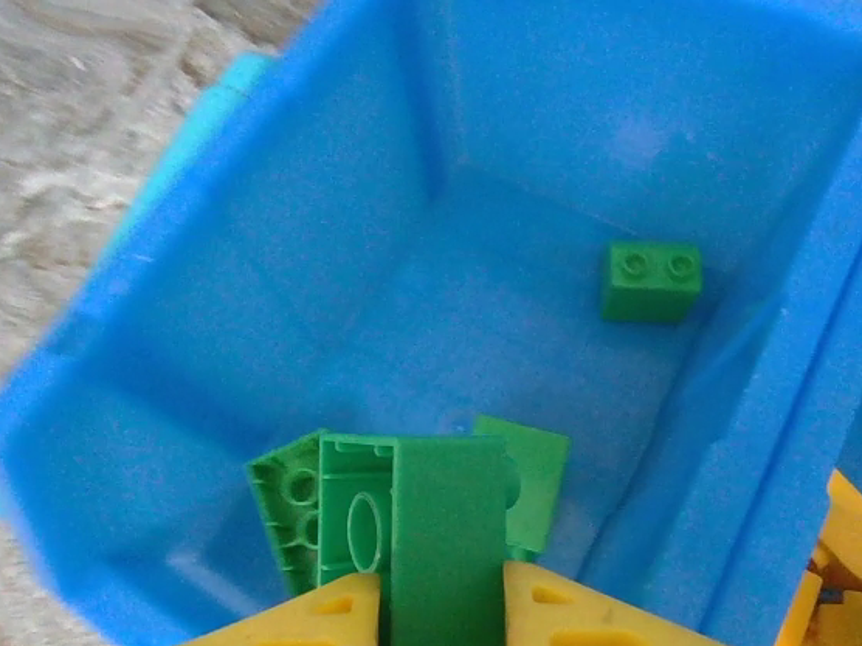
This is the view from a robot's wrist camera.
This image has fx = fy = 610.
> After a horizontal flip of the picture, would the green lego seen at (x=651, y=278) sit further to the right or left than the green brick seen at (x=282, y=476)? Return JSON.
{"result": "left"}
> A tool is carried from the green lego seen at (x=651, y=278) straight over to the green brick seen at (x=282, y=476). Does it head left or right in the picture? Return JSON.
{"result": "left"}
